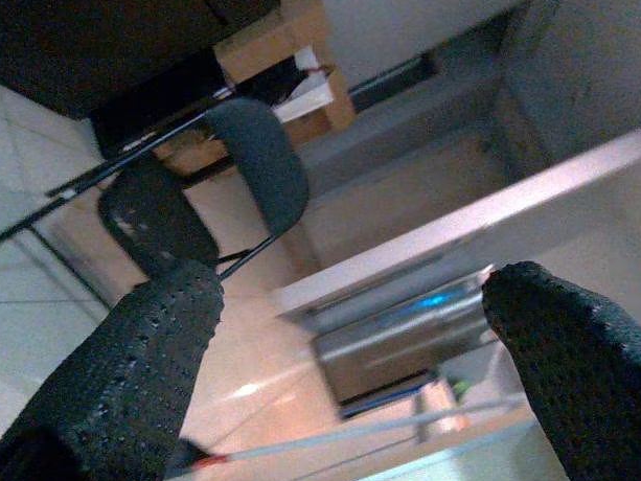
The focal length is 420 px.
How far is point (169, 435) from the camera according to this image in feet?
0.246

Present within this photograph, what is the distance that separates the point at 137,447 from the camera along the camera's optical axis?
0.065 m

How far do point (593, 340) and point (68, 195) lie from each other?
3.352ft

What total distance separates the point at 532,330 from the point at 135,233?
34.33 inches

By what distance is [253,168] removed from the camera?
110.9 centimetres

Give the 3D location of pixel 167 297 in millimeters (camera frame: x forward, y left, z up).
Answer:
(77, 28, -10)

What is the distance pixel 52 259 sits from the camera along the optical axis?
1054mm

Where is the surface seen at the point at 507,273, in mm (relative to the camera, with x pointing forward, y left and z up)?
(97, -43, -8)

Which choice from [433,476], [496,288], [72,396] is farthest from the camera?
[433,476]

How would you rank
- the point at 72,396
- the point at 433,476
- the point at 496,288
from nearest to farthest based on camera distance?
the point at 72,396 < the point at 496,288 < the point at 433,476

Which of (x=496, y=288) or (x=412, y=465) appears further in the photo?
(x=412, y=465)

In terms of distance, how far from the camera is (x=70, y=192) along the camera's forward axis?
0.901 metres

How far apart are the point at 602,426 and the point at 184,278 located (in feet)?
0.256

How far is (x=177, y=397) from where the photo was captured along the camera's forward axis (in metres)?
0.077

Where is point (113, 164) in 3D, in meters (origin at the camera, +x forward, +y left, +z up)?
(0.922, 0.450, 0.165)

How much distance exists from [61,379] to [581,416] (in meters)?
0.081

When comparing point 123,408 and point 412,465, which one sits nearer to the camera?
point 123,408

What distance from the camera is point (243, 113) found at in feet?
3.446

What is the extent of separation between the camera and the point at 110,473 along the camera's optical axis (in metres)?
0.061

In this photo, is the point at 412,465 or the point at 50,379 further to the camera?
the point at 412,465

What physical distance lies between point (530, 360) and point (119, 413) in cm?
7.4

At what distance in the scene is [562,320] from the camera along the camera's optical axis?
0.077 m

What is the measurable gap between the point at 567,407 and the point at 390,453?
986 millimetres
